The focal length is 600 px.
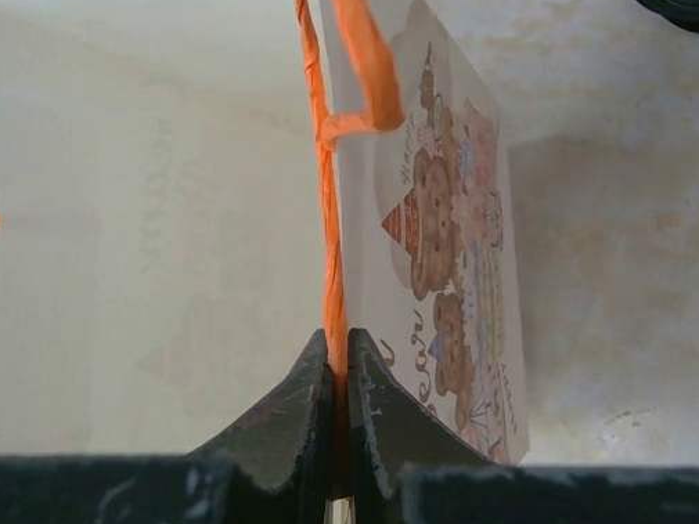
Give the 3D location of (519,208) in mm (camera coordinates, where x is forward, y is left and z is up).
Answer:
(407, -117, 37)

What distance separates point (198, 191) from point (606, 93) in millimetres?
264

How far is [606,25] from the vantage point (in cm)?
37.2

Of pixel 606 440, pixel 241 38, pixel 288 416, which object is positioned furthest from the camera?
pixel 606 440

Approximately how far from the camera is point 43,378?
22.7 cm

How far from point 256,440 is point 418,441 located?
0.02 meters

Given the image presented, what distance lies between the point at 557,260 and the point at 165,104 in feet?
0.86

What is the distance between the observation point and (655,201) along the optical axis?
1.157 feet

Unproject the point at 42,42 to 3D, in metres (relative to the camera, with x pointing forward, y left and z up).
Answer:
(0.222, 0.114, 0.082)

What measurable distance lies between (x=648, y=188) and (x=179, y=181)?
27.1cm

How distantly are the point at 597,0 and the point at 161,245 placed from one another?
1.022 ft

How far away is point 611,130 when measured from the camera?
1.213 ft

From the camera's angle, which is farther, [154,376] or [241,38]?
[154,376]

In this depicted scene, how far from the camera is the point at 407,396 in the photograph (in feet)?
0.32

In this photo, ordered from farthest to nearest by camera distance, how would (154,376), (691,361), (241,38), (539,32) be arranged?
(539,32)
(691,361)
(154,376)
(241,38)

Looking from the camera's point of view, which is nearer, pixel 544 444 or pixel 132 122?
pixel 132 122

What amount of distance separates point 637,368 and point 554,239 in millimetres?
94

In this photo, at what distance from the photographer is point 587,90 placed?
0.38 metres

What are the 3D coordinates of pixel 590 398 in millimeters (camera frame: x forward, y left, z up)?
(375, -152, -87)

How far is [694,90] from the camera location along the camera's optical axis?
0.34 metres

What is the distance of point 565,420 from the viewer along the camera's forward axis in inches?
15.14

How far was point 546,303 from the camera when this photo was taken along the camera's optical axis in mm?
394
